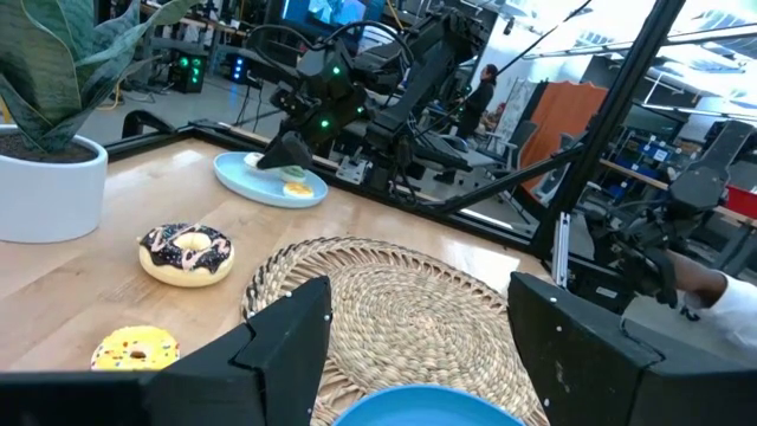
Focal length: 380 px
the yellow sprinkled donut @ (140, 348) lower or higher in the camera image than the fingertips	lower
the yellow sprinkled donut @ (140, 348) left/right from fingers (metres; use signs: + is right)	-0.174
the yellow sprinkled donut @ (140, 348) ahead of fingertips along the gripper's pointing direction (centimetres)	11.3
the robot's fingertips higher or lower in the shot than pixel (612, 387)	higher
